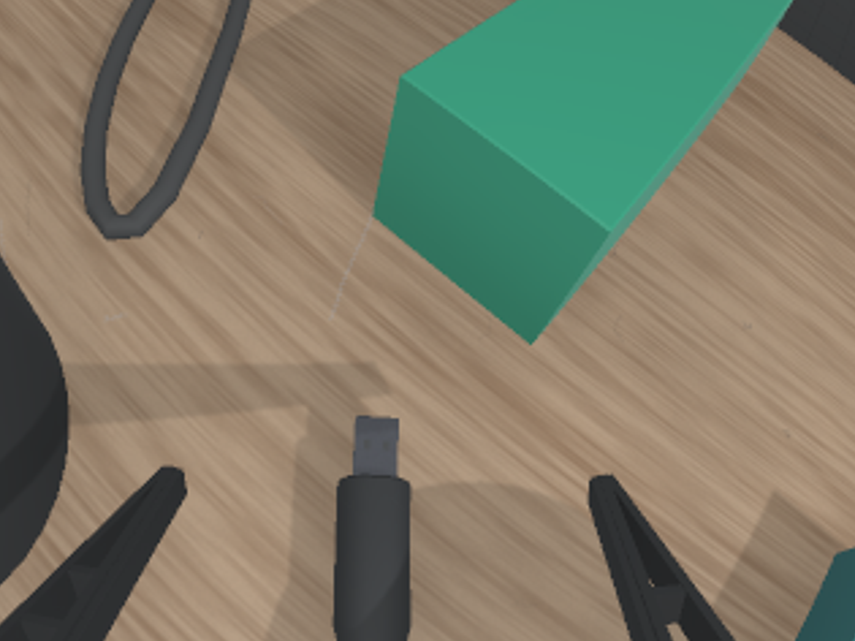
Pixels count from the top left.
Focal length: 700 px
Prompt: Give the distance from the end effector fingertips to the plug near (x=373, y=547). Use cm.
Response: 1.7cm

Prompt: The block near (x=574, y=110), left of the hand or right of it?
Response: right

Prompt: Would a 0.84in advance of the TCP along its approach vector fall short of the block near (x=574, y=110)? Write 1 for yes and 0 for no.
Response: 1

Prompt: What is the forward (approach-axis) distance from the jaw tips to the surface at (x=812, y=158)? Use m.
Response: 0.123m

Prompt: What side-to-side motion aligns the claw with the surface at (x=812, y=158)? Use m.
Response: right 0.135m

